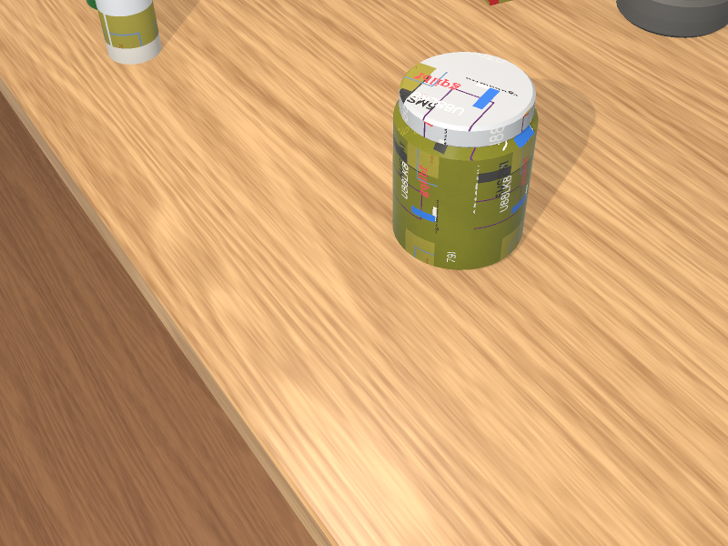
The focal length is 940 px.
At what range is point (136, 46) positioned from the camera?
2.527ft

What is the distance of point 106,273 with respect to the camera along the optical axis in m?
1.631

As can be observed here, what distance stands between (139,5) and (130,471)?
796 mm

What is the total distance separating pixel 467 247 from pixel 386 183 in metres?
0.109

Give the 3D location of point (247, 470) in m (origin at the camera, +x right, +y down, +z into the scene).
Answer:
(-0.168, 0.283, 1.347)

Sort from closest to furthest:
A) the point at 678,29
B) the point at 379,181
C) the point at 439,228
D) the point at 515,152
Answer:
the point at 515,152, the point at 439,228, the point at 379,181, the point at 678,29

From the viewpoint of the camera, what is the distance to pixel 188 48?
796 millimetres

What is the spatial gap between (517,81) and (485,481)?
23.2 centimetres

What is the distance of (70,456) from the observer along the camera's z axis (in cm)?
136.8

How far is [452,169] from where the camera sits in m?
0.540

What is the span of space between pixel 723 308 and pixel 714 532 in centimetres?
15.9

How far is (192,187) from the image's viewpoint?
668 millimetres

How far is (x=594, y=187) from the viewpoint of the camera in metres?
0.661

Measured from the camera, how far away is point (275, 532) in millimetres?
1277

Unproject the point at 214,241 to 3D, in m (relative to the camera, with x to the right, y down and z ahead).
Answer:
(-0.100, -0.021, 0.628)

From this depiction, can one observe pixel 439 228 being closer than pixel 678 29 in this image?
Yes

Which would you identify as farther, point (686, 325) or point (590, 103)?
point (590, 103)

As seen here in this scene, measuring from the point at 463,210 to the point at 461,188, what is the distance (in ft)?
0.056

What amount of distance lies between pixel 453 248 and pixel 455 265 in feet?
0.047

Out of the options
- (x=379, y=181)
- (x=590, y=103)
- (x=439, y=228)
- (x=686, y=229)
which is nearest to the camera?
(x=439, y=228)

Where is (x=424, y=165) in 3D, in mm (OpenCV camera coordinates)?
(35, -63, 547)

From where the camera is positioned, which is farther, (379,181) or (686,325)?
(379,181)

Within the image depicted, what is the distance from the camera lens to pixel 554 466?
0.501m
